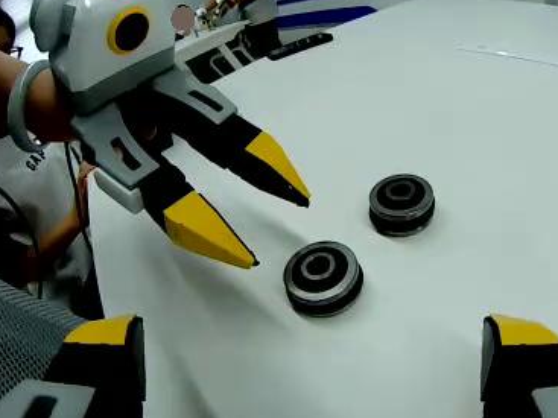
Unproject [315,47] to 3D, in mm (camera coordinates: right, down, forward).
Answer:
(74, -348, 632)

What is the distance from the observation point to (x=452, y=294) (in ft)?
0.482

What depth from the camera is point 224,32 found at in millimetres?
1874

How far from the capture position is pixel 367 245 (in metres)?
0.194

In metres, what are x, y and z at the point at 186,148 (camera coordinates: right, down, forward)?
(-0.123, -0.077, 0.407)

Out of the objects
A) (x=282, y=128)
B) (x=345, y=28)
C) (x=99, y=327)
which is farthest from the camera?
(x=345, y=28)

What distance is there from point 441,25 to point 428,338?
2.215 feet

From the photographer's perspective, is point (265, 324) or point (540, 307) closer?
point (540, 307)

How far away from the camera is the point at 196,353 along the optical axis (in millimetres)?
172

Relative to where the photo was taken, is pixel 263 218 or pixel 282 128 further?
pixel 282 128

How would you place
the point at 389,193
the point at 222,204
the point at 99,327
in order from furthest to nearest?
the point at 222,204 > the point at 389,193 > the point at 99,327

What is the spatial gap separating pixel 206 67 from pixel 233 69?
0.635ft

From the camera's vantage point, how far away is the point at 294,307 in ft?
0.581

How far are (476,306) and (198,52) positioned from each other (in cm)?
210.5

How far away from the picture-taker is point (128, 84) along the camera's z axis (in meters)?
0.165

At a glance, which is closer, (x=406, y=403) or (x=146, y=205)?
(x=406, y=403)

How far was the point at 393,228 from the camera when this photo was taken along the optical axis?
0.187m

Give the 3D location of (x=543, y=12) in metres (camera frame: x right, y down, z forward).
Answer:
(0.665, -0.481, 0.490)

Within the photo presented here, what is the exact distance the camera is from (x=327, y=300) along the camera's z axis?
15.5cm

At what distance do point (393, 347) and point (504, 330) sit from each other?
0.063 meters

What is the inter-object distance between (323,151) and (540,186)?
0.191m

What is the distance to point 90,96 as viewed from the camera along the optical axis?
14.6cm

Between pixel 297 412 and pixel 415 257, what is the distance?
0.353ft
